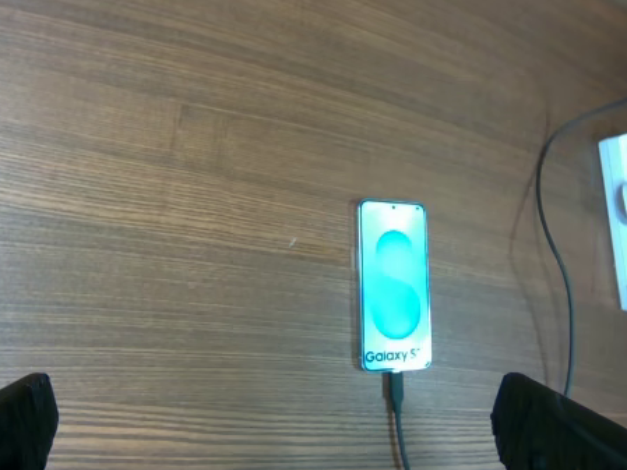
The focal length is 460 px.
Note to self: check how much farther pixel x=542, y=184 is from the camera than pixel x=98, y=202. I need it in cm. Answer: 21 cm.
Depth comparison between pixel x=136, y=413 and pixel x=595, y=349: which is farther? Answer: Pixel x=595, y=349.
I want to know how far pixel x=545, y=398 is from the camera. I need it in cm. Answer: 8 cm.
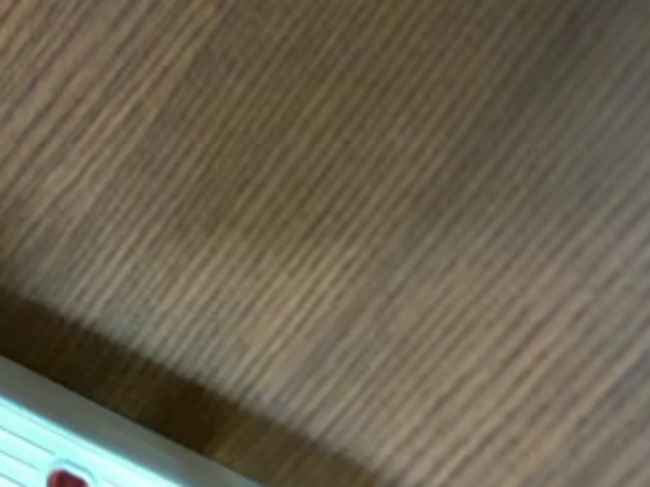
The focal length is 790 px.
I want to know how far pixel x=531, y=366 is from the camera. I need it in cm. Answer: 16 cm.
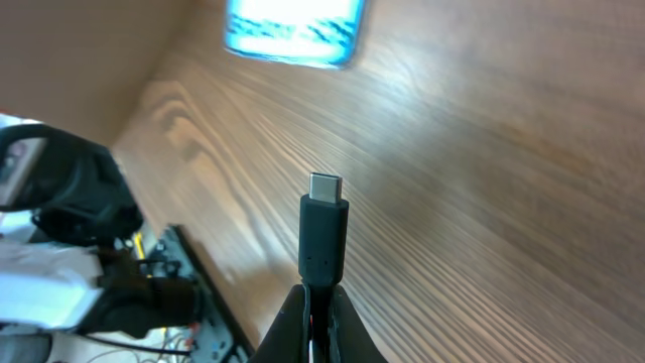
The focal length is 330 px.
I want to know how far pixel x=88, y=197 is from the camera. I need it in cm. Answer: 158 cm.
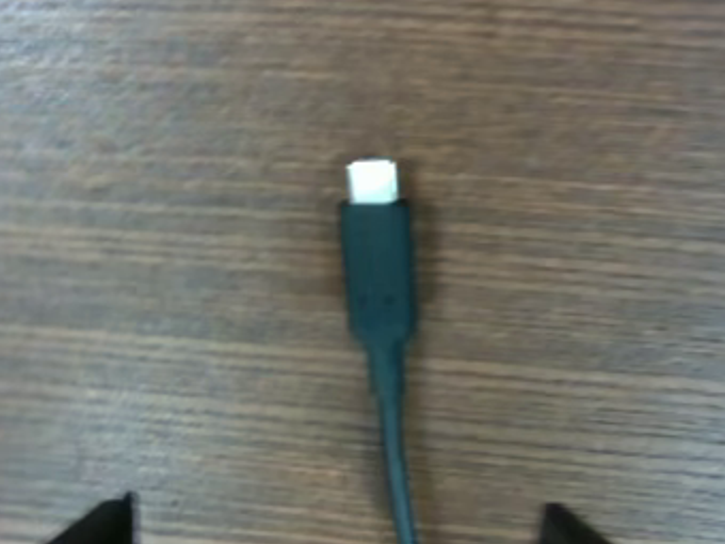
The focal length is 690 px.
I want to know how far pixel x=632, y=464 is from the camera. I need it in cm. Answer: 13 cm.
